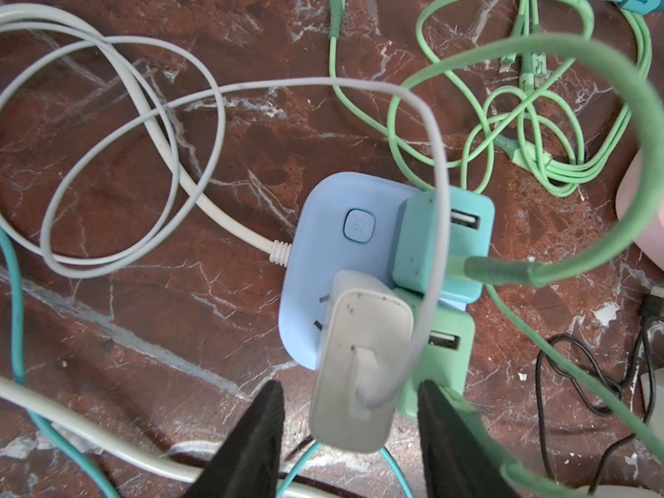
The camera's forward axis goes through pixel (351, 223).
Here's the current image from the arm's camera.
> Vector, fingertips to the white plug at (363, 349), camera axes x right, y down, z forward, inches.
(0.2, -0.6, 0.0)
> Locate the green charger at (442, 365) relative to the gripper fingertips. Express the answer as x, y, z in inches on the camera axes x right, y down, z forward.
(1.4, -0.1, 0.8)
